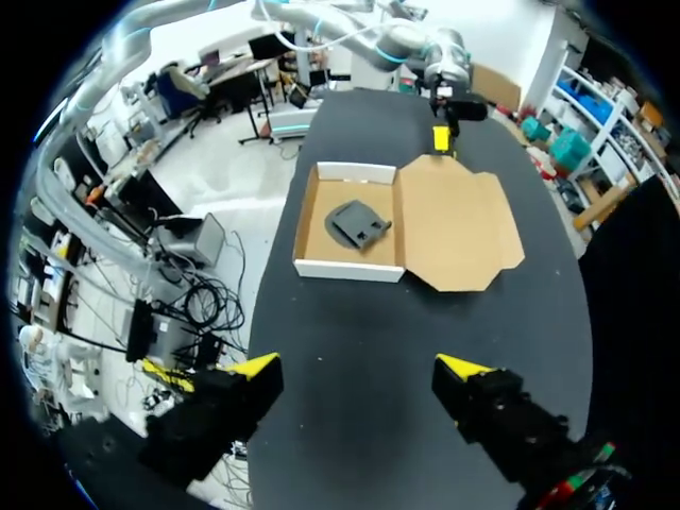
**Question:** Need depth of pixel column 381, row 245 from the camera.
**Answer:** 33.8 cm.

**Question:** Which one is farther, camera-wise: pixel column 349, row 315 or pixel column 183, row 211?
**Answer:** Pixel column 183, row 211.

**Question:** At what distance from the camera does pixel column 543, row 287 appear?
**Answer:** 32.0 cm.

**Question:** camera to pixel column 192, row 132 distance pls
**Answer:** 186.2 cm.

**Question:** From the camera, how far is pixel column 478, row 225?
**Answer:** 29.6 cm.

